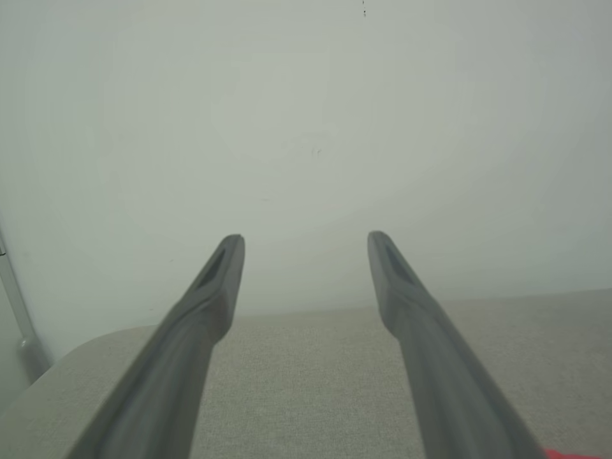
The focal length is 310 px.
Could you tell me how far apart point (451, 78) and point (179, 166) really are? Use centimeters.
55.5
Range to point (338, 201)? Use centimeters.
63.9
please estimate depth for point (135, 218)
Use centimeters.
65.4
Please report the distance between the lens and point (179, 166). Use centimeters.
62.4
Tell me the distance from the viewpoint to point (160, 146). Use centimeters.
61.3
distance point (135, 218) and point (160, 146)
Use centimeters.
15.9
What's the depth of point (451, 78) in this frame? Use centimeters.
57.1
